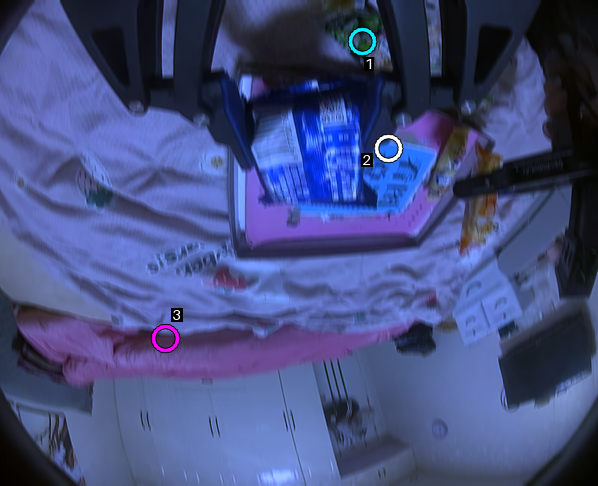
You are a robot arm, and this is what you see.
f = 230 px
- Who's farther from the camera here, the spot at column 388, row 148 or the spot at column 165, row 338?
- The spot at column 165, row 338
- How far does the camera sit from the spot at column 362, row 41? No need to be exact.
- 12 cm
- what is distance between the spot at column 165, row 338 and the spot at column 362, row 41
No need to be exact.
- 83 cm
